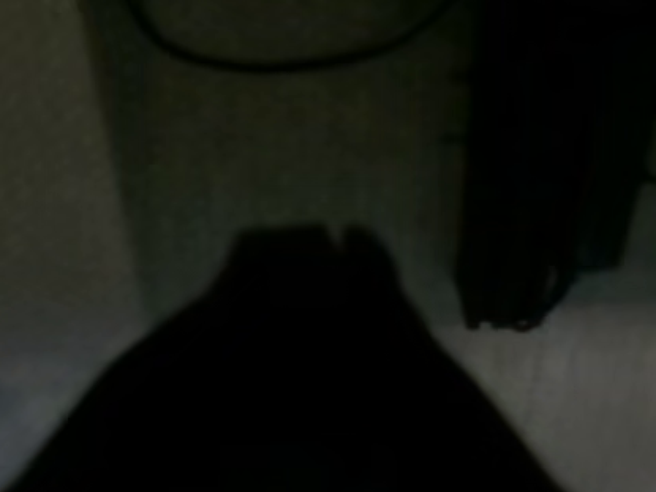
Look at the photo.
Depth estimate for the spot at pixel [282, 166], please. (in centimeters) The spot at pixel [282, 166] sits about 67.2cm away.
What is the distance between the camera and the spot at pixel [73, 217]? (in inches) The camera is 27.6in from the spot at pixel [73, 217].
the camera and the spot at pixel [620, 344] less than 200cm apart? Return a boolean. true
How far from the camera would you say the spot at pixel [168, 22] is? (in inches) 24.1in, roughly.
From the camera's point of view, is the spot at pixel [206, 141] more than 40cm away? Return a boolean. true
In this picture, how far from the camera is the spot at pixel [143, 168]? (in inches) About 26.5in from the camera.
